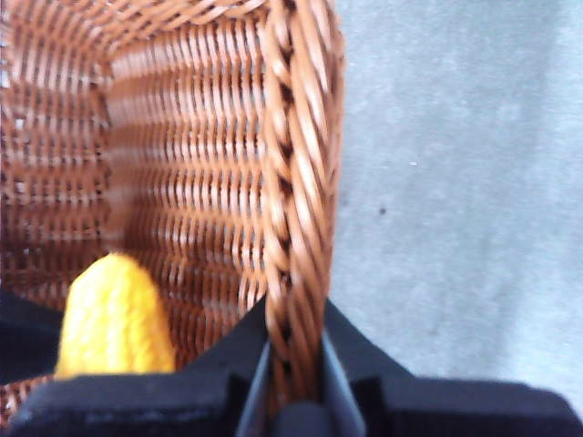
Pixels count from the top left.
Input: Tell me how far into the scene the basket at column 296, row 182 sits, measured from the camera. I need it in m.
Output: It's roughly 0.101 m from the lens.
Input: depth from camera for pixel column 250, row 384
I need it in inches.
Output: I'd estimate 2.8 in.
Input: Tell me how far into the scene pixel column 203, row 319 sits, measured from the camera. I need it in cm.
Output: Maybe 19.0 cm.
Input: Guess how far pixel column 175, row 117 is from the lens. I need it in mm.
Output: Looks like 201 mm.
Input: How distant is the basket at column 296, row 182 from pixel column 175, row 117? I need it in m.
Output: It comes to 0.123 m.
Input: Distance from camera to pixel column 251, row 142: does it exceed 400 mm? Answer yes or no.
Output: no
